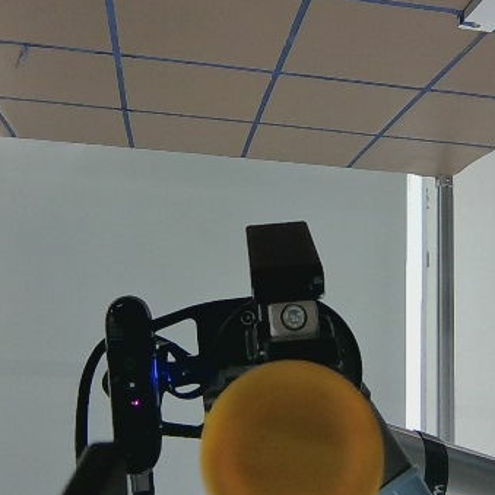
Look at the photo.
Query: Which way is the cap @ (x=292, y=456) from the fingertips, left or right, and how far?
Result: left 9 millimetres
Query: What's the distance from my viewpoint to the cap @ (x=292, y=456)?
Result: 161 millimetres
